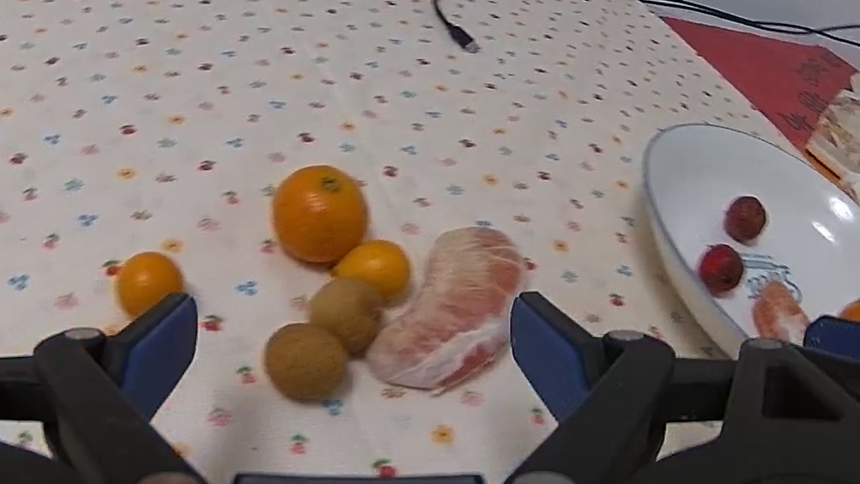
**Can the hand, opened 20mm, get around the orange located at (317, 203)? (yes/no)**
no

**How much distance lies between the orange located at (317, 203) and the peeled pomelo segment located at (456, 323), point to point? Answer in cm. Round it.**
Just about 7cm.

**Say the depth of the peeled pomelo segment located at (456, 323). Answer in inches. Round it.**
Looks like 9in.

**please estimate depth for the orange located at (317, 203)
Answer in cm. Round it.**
24cm, roughly.

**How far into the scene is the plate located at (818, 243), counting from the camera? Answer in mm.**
I'd say 320mm.

